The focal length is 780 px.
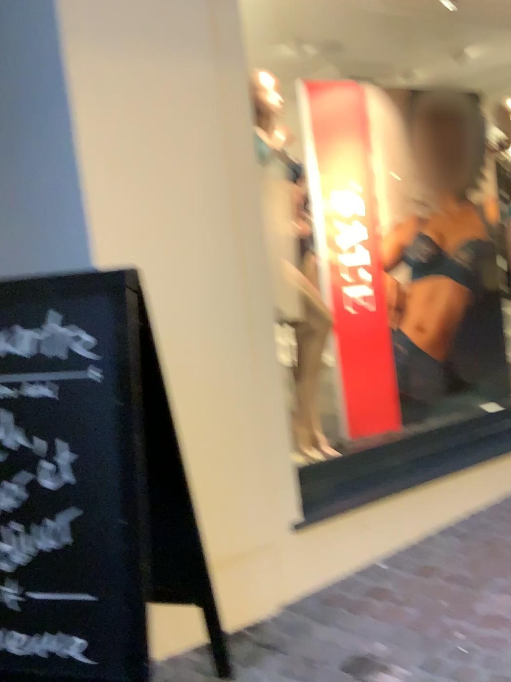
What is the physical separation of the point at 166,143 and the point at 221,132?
22cm

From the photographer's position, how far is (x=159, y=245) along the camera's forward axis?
7.97ft

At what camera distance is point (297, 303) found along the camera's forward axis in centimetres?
346

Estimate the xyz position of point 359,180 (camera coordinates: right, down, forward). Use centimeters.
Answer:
(53, -83, 405)

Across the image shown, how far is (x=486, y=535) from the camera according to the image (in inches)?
121

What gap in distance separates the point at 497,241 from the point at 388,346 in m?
1.13

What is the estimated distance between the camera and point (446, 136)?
445 cm

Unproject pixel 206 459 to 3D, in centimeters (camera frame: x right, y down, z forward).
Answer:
(-16, 39, 252)

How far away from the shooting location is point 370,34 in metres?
4.59

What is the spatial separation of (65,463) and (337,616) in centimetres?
121

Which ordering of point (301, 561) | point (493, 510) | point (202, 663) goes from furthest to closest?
point (493, 510)
point (301, 561)
point (202, 663)

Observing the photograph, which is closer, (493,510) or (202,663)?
(202,663)

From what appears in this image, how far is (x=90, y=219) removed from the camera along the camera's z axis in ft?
7.53

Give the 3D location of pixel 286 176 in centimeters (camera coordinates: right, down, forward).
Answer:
(14, -76, 362)

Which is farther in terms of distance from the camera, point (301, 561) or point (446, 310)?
point (446, 310)

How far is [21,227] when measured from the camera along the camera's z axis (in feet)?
8.91

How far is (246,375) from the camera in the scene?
2630 millimetres

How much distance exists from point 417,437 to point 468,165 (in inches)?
74.7

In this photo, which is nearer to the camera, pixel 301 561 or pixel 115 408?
pixel 115 408

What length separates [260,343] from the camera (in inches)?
105

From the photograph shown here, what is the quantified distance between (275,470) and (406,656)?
756 millimetres

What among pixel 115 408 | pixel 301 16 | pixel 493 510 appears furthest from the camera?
pixel 301 16

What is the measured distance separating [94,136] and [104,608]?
1339 millimetres
